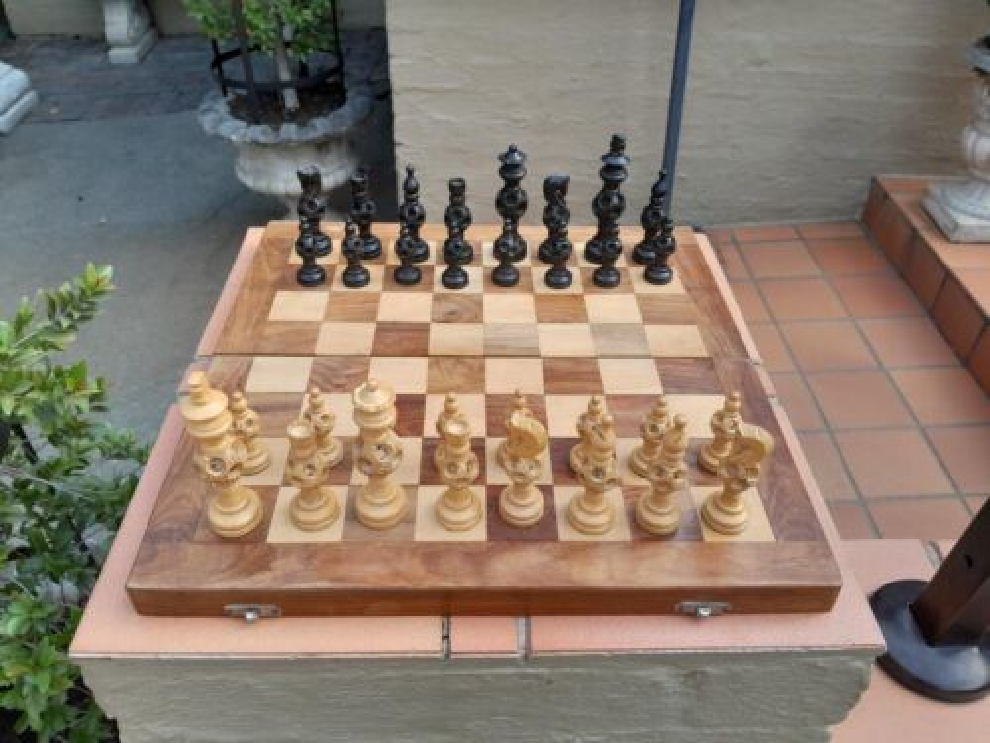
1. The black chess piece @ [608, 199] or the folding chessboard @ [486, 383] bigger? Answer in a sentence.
Setting the black chess piece @ [608, 199] against the folding chessboard @ [486, 383], the bigger one is the folding chessboard.
